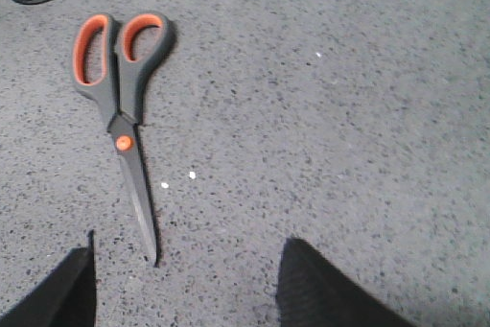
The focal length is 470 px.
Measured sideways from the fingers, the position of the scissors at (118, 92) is 4.5 centimetres to the left.
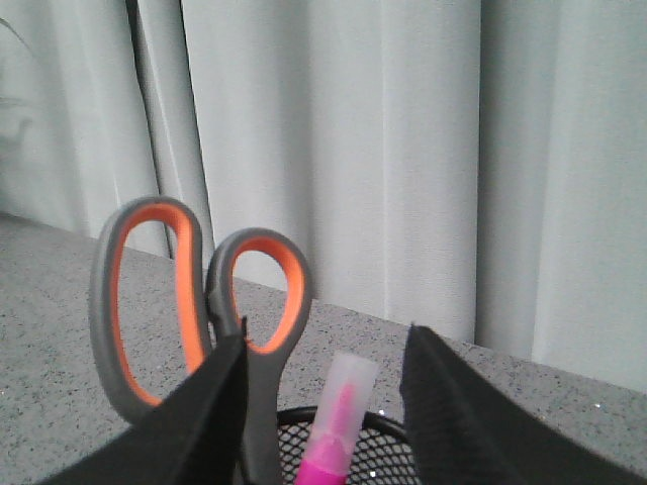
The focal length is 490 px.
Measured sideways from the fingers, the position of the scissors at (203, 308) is 4.0 centimetres to the left.
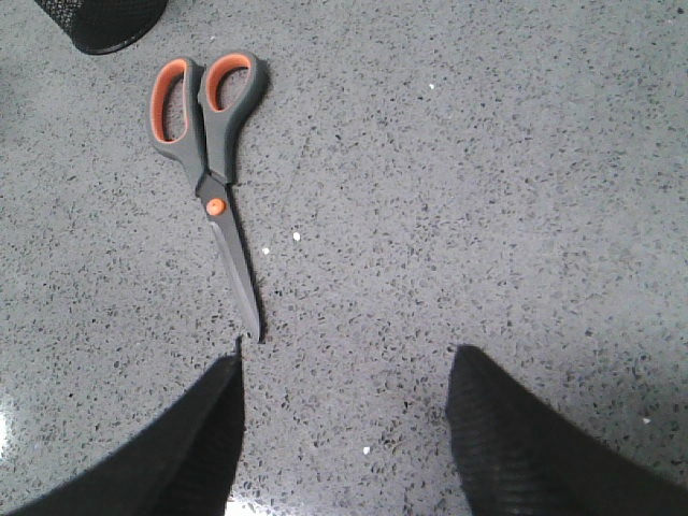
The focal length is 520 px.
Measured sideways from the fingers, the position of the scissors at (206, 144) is 8.0 centimetres to the left.
